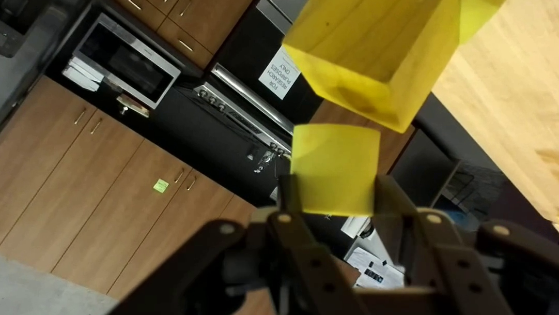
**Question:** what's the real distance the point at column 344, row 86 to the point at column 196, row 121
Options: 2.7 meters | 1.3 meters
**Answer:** 2.7 meters

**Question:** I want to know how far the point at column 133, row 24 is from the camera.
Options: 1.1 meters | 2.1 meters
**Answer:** 2.1 meters

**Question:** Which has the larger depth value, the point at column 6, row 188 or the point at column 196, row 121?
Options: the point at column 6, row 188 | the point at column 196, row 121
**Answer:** the point at column 196, row 121

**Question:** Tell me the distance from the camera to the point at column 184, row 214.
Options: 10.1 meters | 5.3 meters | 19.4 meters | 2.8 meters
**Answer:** 2.8 meters

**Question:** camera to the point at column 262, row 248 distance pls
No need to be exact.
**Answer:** 0.1 meters

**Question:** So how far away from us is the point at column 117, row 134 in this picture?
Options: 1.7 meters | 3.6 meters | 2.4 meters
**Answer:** 2.4 meters

